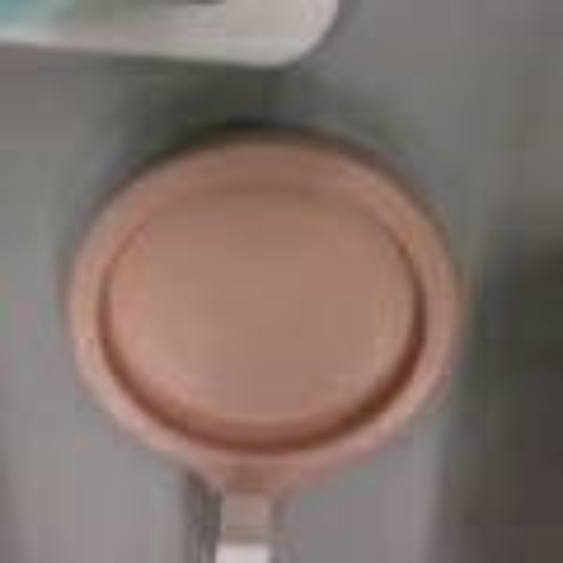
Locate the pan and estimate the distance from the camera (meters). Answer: (260, 321), 0.262 meters
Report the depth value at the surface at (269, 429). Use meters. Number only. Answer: 0.284
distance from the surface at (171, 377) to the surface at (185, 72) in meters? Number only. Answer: 0.113
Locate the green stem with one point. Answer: no green stem in this image
